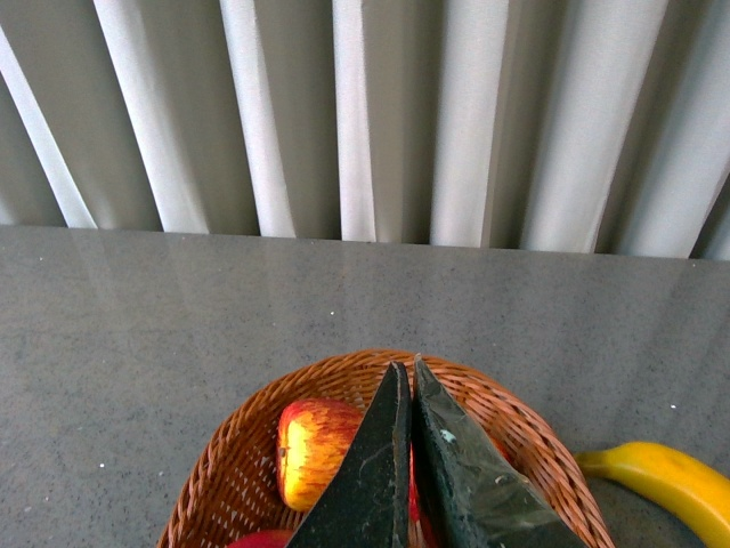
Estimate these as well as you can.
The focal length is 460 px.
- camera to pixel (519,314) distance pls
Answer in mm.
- That's 511 millimetres.
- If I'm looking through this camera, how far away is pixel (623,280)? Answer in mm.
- It's 568 millimetres away.
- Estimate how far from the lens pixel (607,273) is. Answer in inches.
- 22.9 inches from the camera.
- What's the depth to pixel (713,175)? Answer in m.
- Approximately 0.523 metres.
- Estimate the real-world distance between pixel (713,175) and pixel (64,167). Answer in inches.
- approx 32.3 inches
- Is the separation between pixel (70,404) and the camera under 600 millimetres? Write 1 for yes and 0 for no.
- 1
